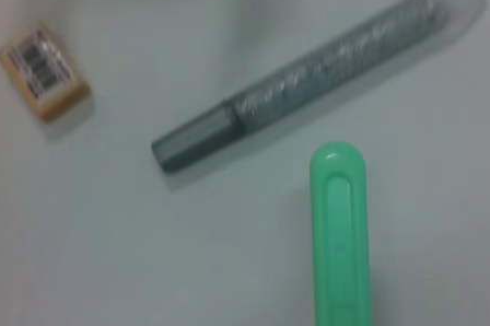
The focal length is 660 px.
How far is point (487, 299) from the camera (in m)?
0.225
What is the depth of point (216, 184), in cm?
24.8
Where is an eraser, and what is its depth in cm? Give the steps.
Location: (36, 60)
Edge pixels: (20, 37), (68, 109)
Size in pixels = √((68 − 20)² + (109 − 37)²) = 87 px
Actual size ≈ 3.3 cm
Distance = focal length × actual size ÷ size in pixels = 660 × 3.3 ÷ 87 = 25.0 cm
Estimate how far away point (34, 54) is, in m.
0.256
